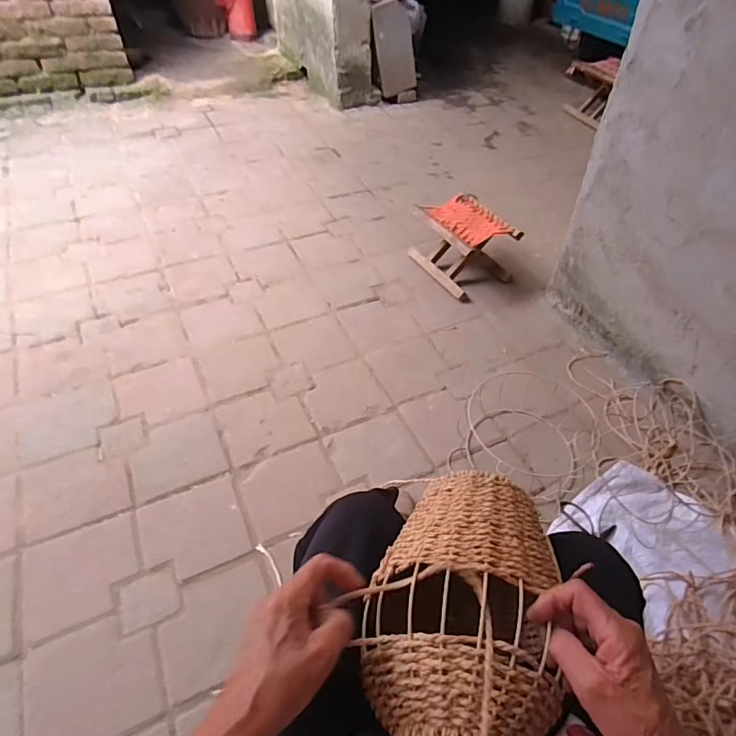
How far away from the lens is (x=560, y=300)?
1475 millimetres

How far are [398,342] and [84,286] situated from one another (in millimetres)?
966

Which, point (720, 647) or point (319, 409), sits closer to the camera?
point (720, 647)

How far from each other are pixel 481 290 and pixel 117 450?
1121 millimetres

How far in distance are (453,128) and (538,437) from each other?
1.87 m

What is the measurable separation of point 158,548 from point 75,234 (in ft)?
4.06

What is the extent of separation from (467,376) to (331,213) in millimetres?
937

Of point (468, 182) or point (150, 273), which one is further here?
point (468, 182)

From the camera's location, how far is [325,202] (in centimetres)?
195.7

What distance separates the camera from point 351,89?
2526 mm

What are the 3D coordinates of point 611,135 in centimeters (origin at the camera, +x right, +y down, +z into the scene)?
(57.5, -54.2, 112.2)

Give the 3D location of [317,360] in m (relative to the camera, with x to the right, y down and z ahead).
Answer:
(-0.130, -0.018, 1.360)

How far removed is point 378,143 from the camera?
234.0 centimetres

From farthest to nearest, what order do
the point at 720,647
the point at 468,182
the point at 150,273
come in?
the point at 468,182 > the point at 150,273 > the point at 720,647

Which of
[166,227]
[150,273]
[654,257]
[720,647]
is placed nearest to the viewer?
[720,647]

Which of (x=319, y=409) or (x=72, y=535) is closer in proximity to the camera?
(x=72, y=535)

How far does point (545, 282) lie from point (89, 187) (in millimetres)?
1730

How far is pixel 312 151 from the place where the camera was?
226.7cm

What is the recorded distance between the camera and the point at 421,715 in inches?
12.89

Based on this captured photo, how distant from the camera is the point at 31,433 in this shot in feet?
3.97

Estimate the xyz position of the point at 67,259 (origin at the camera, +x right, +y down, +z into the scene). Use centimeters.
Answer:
(-93.0, -33.2, 165.1)

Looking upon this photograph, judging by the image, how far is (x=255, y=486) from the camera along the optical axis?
1.07 metres

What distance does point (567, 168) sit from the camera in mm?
2046
